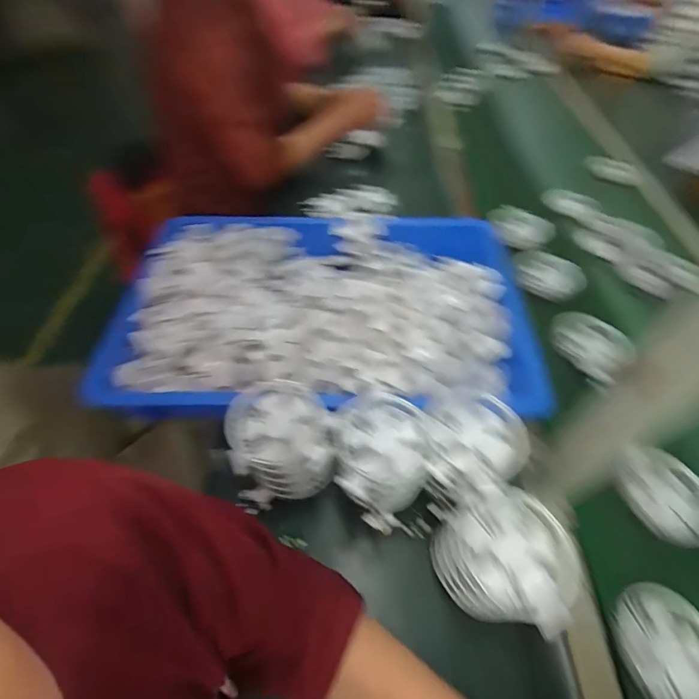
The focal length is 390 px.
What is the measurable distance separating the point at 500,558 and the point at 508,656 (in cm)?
21.1

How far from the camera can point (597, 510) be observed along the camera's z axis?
646 millimetres

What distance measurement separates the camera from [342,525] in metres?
0.471

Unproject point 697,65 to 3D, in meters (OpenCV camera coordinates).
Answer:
(1.226, -1.002, 1.366)

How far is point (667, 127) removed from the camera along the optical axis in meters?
1.511

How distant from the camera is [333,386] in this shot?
478mm

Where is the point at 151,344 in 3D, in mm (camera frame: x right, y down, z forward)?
(-270, -7, 529)

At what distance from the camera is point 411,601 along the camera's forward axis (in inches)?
20.02

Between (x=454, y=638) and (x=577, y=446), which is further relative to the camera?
(x=454, y=638)

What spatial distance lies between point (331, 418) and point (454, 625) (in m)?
0.308

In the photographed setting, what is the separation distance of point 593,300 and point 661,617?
45.9 cm

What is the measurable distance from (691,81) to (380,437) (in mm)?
1898

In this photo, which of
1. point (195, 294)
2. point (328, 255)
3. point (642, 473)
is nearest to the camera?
point (642, 473)

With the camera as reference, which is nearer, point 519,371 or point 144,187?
point 519,371

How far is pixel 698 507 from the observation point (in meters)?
0.438

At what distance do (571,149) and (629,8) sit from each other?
731 millimetres

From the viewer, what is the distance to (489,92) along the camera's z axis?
1345mm

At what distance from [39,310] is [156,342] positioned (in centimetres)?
139.3

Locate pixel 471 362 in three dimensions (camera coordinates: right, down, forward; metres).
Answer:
(0.163, 0.017, 0.518)

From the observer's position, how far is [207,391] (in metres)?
0.485

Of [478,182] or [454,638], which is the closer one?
[454,638]

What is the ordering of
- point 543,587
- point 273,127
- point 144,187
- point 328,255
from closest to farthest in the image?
point 543,587, point 328,255, point 273,127, point 144,187

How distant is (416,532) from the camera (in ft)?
1.435
